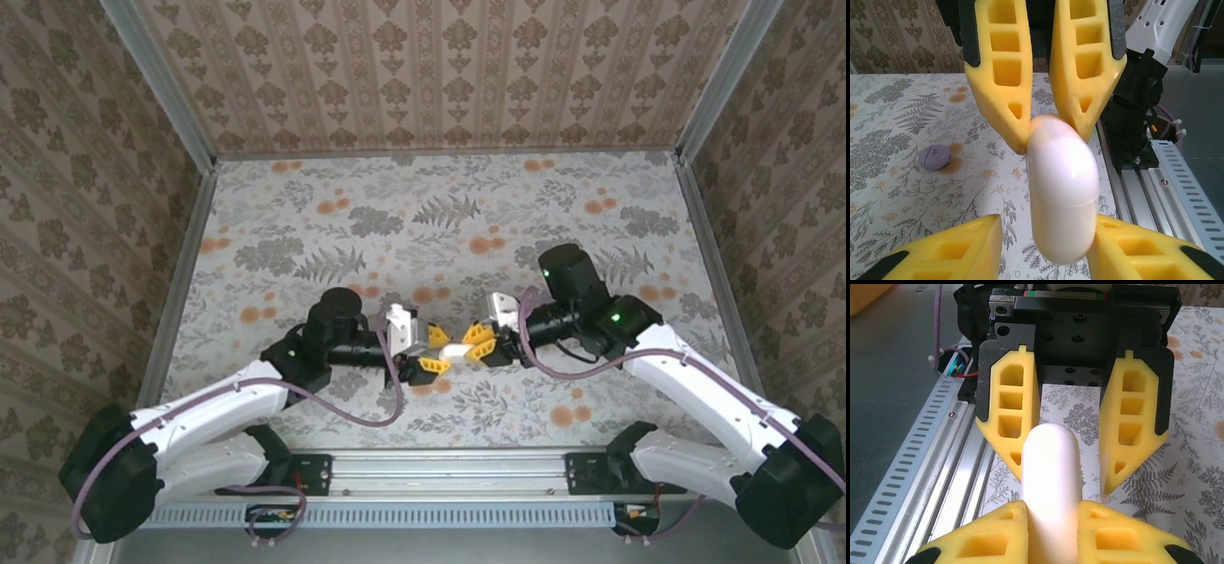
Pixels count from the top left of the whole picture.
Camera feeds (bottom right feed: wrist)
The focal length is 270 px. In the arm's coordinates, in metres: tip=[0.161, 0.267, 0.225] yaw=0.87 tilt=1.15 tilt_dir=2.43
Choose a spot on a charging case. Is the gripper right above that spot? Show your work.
Charging case: pixel (1050, 468)
Where the gripper would land: (1051, 515)
Offset right in the picture ≈ -0.001 m
Offset up in the picture ≈ 0.011 m
Picture right, in the arm's axes = (cos(yaw), sin(yaw)) = (cos(0.87), sin(0.87)) = (0.645, 0.764)
Picture up, in the arm's axes = (-sin(yaw), cos(yaw)) = (-0.764, 0.645)
Move = offset right × picture right + offset up × picture up = -0.001 × (0.645, 0.764) + 0.011 × (-0.764, 0.645) = (-0.009, 0.006) m
Target = tip + move = (0.161, 0.267) + (-0.009, 0.006) = (0.152, 0.273) m
Distance to move = √((-0.009)² + 0.006²) = 0.011 m
Lined up (within 0.02 m)? 0.011 < 0.02, so yes
